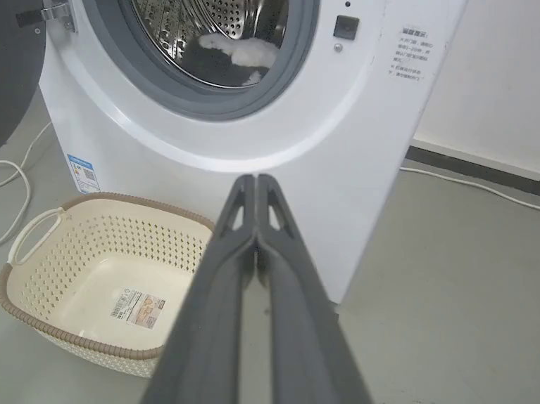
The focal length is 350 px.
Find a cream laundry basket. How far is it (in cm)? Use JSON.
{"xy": [94, 288], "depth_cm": 63.2}
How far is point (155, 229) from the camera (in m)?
0.63
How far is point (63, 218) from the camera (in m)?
0.58
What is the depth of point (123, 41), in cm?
52.7
